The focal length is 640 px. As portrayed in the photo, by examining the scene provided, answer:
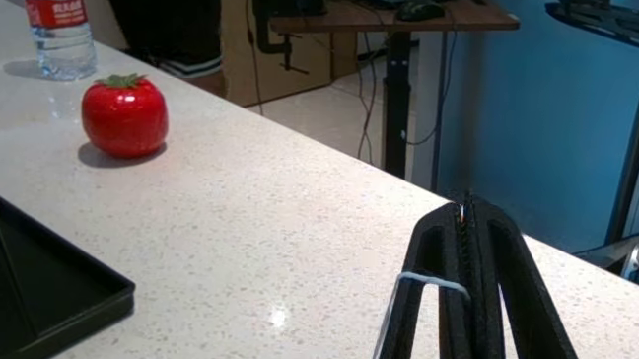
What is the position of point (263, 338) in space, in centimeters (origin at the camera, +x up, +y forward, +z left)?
(-9.9, 39.6, 3.4)

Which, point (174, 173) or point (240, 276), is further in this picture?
point (174, 173)

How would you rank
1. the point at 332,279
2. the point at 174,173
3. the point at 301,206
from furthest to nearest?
the point at 174,173 → the point at 301,206 → the point at 332,279

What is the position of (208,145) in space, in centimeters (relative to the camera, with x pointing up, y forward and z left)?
(3.3, 66.3, 10.8)

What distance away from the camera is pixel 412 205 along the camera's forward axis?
536 millimetres

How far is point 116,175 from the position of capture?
2.002 feet

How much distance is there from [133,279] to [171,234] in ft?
0.201

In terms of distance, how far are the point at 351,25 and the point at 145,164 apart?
0.755m

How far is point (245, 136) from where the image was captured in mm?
677

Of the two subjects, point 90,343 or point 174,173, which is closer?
point 90,343

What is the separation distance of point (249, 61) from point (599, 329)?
275.7cm

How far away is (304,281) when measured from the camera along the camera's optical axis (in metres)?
0.447

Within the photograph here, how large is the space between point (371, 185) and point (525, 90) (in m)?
1.185

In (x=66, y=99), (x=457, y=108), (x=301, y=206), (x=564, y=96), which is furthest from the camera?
(x=457, y=108)

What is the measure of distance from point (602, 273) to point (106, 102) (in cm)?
45.3

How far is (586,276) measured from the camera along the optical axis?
434mm

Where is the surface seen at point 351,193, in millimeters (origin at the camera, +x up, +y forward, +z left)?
(-13, 559, -29)

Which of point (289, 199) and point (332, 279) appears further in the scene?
point (289, 199)

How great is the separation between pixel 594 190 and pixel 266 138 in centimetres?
114.8

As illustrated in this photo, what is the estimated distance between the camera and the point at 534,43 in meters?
1.565

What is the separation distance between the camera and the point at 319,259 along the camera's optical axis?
47.2 cm

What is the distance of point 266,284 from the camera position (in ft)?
1.468

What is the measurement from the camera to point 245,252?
1.593 ft
